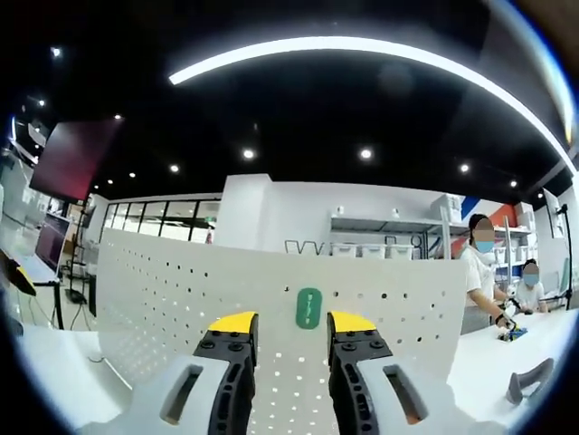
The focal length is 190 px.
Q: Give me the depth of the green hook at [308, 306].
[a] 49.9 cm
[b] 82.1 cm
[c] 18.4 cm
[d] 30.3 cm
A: [c]
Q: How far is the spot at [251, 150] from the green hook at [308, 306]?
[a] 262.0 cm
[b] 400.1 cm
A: [a]
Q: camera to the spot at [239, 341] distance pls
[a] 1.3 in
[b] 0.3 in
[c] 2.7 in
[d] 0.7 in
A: [c]
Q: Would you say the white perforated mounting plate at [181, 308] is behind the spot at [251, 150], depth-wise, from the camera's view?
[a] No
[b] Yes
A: [a]
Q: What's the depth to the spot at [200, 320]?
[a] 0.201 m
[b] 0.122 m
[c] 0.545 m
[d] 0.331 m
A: [a]
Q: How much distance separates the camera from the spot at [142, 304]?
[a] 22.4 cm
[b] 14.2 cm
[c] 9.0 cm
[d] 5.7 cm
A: [a]
